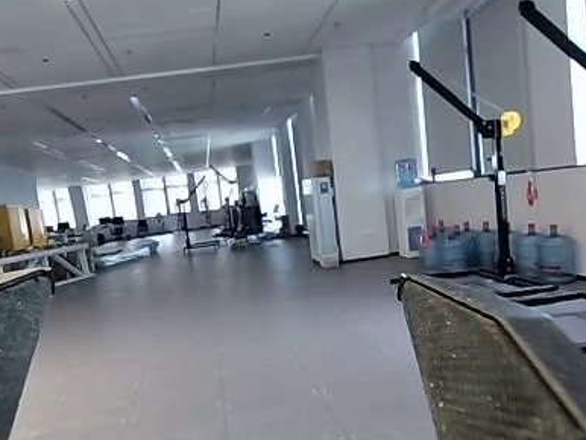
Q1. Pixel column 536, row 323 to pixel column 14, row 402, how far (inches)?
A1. Estimated: 3.3in.

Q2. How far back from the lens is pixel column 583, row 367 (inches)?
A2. About 2.4in.

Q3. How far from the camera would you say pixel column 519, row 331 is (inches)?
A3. That's 2.6in.

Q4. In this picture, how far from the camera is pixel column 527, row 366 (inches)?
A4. 2.4in, roughly.

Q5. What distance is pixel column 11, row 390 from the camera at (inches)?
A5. It's about 2.9in away.

